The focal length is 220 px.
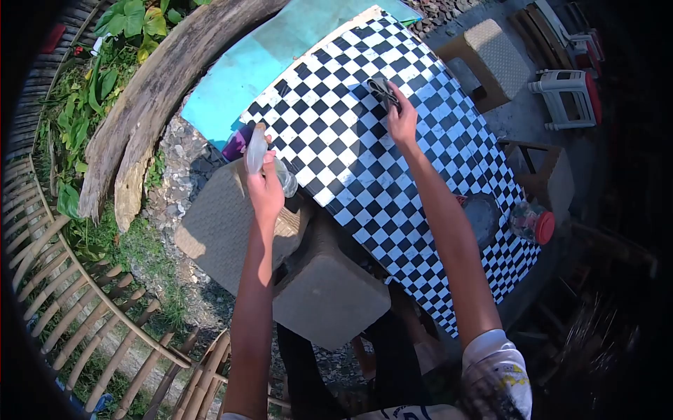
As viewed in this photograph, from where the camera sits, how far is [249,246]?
358 mm

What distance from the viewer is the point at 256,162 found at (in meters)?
0.339

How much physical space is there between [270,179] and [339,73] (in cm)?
37.7

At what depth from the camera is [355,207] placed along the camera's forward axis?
1.928 ft

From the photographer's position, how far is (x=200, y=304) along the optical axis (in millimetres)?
1056

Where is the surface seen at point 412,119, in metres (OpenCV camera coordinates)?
(0.172, -0.188, 0.433)

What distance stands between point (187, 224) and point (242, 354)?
1.209 ft

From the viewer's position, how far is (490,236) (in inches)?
18.48

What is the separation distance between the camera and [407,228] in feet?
1.997

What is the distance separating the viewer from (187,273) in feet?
3.266

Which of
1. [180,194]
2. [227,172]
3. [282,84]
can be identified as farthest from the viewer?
[180,194]

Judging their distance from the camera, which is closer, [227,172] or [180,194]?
[227,172]

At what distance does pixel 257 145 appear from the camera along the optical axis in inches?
13.36

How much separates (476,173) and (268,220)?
24.92 inches

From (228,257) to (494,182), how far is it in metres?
0.867

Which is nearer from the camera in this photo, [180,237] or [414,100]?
[180,237]

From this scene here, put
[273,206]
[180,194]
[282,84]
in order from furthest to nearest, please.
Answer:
1. [180,194]
2. [282,84]
3. [273,206]

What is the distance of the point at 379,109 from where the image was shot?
0.545 m

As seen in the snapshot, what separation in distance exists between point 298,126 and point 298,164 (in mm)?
102

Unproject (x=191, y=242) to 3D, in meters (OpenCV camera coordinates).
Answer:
(-0.384, 0.105, 0.479)

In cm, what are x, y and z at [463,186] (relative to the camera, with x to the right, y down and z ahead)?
(40.5, -5.4, 59.7)

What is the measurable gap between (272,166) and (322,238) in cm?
31.6
